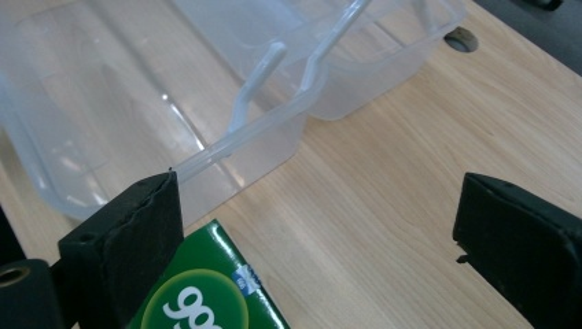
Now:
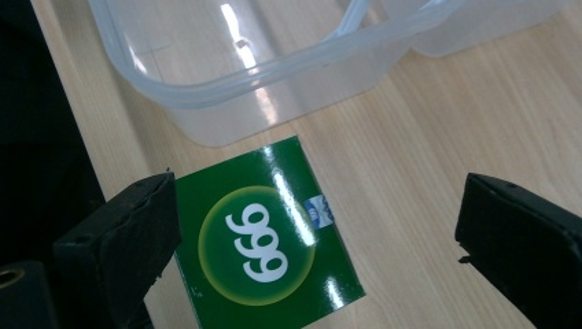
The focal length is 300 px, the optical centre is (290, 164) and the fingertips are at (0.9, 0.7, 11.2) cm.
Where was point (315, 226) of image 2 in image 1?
[244, 294]
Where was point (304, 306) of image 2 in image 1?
out of view
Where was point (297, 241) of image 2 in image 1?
[231, 312]
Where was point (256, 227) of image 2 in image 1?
[192, 308]
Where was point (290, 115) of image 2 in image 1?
[225, 197]
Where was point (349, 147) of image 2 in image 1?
[283, 211]
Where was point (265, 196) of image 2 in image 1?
[197, 278]
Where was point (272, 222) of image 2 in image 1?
[206, 300]
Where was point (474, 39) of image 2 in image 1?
[366, 97]
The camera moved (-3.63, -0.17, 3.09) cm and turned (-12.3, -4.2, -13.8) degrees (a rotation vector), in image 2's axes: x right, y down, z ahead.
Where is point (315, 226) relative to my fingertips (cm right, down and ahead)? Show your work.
In image 1: (244, 294)
Lens distortion: small
With the camera's turn undone = (244, 294) rotated by (12.3, 4.2, 13.8) degrees = (248, 212)
Disparity in x = 248 - 315 = -67 px
Pixels from centre = 248 - 290 = -42 px
Depth = (focal length × move right - pixels from centre × move ahead) / disparity = (300 × (-3.63) - (-42) × 3.09) / (-67) = (-1089 - (-129.78)) / (-67) = -959.22 / (-67) = 14.3 cm
Right of the camera = (x - centre x) × depth / focal length = (315 - 290) × 14.3 / 300 = 1.2 cm
Down from the camera = (y - centre y) × depth / focal length = (226 - 164) × 14.3 / 300 = 3.0 cm
Offset = (right, down, depth) - fingertips = (1.2, 3.0, 14.3) - (0.9, 0.7, 11.2) = (0.3, 2.3, 3.1) cm
Would the fingertips close on that exact spot? no
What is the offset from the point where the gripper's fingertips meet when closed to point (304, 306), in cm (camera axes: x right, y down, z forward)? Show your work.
In image 1: out of view, so can't triangulate
Depth ≈ 13.6 cm
Right of the camera = (x - centre x) × depth / focal length = (304 - 290) × 13.6 / 300 = 0.6 cm
Down from the camera = (y - centre y) × depth / focal length = (306 - 164) × 13.6 / 300 = 6.4 cm
Offset = (right, down, depth) - fingertips = (0.6, 6.4, 13.6) - (0.9, 0.7, 11.2) = (-0.3, 5.7, 2.4) cm
Would the fingertips close on that exact spot? no
